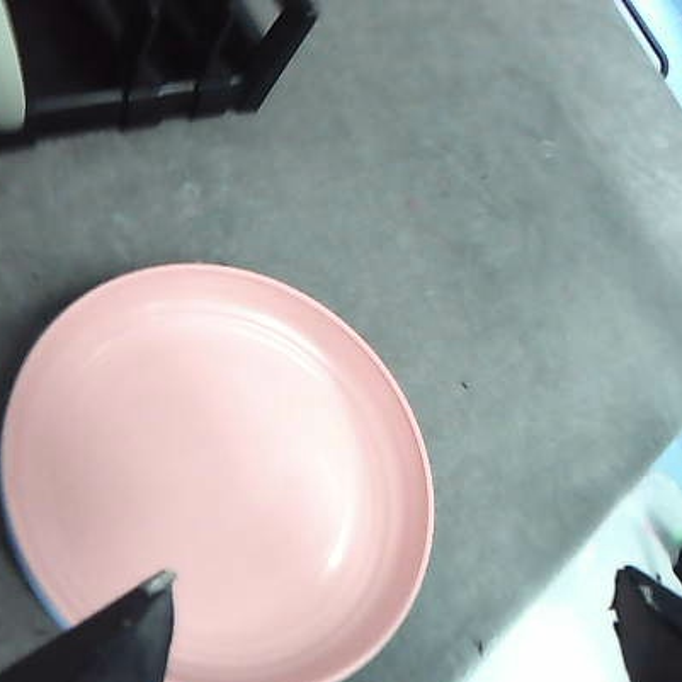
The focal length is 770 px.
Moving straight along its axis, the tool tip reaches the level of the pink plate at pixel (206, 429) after 9.4 inches.
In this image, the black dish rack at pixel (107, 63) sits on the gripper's left.
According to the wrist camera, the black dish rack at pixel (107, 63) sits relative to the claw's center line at 3.9 inches up.
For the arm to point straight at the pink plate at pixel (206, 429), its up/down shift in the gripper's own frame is 2.7 inches down.
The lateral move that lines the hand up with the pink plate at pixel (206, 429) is 3.6 inches left.
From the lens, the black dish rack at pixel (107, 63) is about 15.9 inches away.
